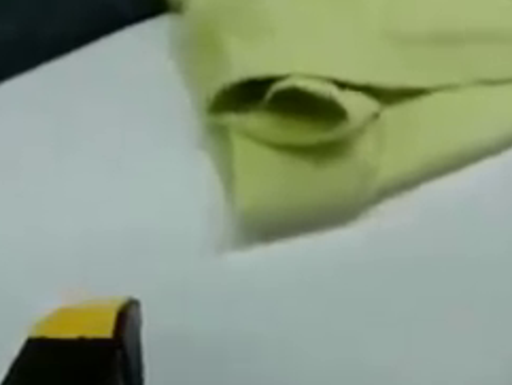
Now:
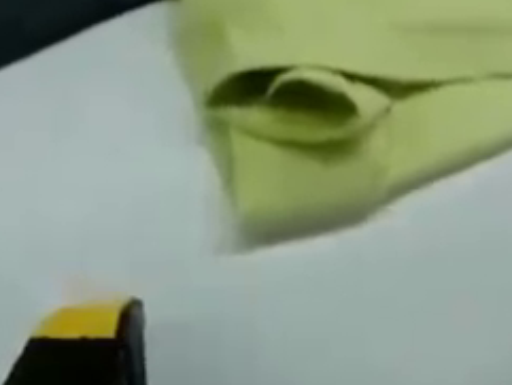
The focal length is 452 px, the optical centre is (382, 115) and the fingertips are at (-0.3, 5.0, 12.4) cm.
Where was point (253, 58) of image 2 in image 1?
[251, 67]
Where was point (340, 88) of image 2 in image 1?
[331, 95]
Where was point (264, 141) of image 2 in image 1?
[262, 145]
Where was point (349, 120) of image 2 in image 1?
[339, 124]
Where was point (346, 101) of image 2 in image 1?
[336, 106]
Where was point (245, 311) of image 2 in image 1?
[243, 305]
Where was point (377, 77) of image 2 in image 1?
[368, 85]
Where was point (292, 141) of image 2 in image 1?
[286, 144]
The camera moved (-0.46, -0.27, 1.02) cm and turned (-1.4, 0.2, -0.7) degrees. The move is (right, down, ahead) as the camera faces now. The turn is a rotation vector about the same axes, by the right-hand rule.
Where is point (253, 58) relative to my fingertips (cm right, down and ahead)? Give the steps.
Match in image 1: (251, 67)
Lens distortion: small
With the camera's turn undone = (251, 67) rotated by (1.4, -0.2, 0.7) degrees = (250, 54)
Disparity in y = 54 − 58 = -4 px, too small to triangulate
Estimated depth ≈ 14.9 cm
Right of the camera ≈ -4.4 cm
Down from the camera ≈ -2.0 cm
From the fingertips = (right, down, depth) − fingertips = (-4.4, -2.0, 14.9) − (-0.3, 5.0, 12.4) = (-4.1, -7.0, 2.5) cm
Between the fingers? no
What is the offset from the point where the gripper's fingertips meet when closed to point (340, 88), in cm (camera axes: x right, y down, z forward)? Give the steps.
Match in image 1: (331, 95)
Lens distortion: small
With the camera's turn undone = (331, 95) rotated by (1.4, -0.2, 0.7) degrees = (330, 83)
Disparity in x = 330 − 340 = -10 px
Pixels from centre = 330 − 382 = -52 px
Depth = (focal length × move right − pixels from centre × move ahead) ÷ disparity = (452 × (-0.46) − (-52) × 1.02) ÷ (-10) = (-207.92 − (-53.04)) ÷ (-10) = -154.88 ÷ (-10) = 15.5 cm
Right of the camera = (x − centre x) × depth ÷ focal length = (340 − 382) × 15.5 ÷ 452 = -1.4 cm
Down from the camera = (y − centre y) × depth ÷ focal length = (88 − 115) × 15.5 ÷ 452 = -0.9 cm
From the fingertips = (right, down, depth) − fingertips = (-1.4, -0.9, 15.5) − (-0.3, 5.0, 12.4) = (-1.1, -5.9, 3.1) cm
Between the fingers? no
